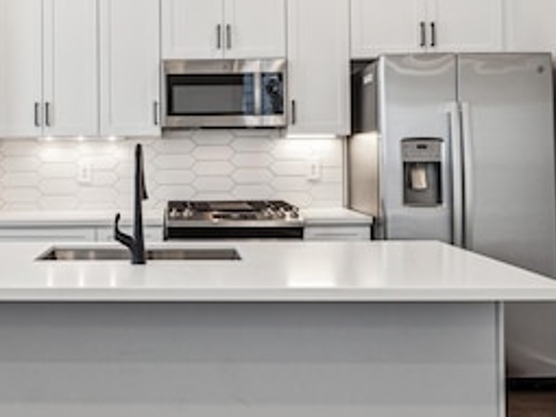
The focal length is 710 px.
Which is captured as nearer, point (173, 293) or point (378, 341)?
point (173, 293)

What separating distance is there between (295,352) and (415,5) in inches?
103

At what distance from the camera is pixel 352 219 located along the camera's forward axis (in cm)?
400

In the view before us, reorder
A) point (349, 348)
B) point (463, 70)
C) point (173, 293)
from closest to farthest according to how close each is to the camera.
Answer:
point (173, 293) → point (349, 348) → point (463, 70)

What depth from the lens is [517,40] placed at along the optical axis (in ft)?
14.0

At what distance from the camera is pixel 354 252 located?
8.50 ft

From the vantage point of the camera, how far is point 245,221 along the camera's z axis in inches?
152

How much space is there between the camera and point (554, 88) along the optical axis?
3.96m

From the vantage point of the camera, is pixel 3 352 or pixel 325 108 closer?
pixel 3 352

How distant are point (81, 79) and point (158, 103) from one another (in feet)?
1.54

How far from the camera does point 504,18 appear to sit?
4.31 m

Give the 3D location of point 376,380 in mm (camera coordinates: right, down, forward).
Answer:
(280, 517, 2312)

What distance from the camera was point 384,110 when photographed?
12.6ft

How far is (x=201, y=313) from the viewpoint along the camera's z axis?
2.21 m

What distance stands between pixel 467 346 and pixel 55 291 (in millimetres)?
1253

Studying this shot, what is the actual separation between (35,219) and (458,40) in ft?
8.64

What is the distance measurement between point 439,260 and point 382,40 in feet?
6.87

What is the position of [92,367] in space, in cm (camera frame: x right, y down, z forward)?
(-58, 49, 220)

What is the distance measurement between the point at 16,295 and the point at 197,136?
267 centimetres

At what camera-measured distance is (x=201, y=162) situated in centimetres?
446

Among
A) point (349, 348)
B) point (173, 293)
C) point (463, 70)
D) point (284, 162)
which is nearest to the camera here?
point (173, 293)

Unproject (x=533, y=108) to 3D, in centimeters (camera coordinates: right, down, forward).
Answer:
(127, -53, 387)

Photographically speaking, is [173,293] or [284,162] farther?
[284,162]
